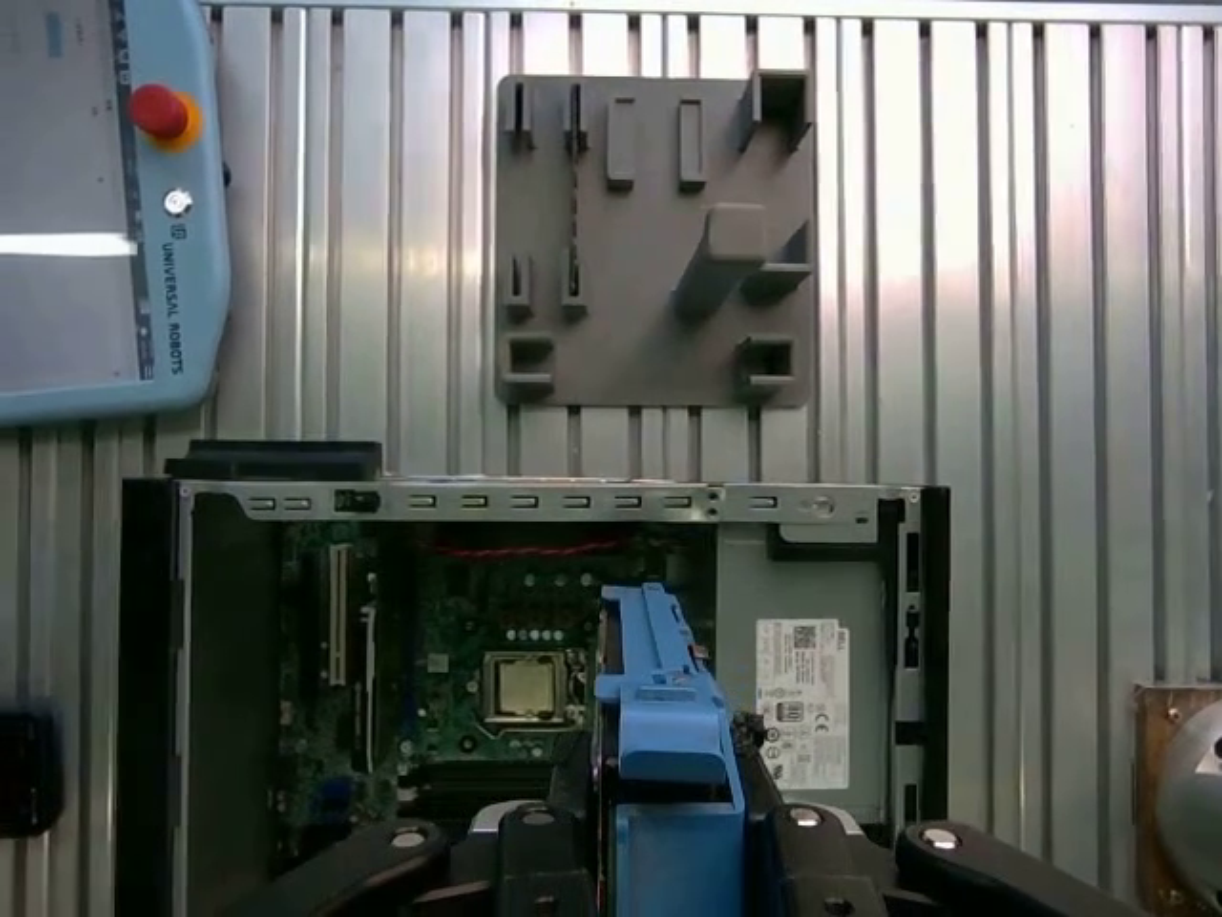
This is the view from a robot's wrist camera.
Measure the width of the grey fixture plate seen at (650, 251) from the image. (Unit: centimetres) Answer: About 20.3 cm.
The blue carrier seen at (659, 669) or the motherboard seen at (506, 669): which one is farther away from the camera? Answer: The motherboard.
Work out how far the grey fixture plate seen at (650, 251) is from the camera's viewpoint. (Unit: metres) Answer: About 0.492 m.
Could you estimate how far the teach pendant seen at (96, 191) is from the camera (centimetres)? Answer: About 45.7 cm.
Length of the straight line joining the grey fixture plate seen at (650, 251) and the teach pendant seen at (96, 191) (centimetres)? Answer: About 34.4 cm.
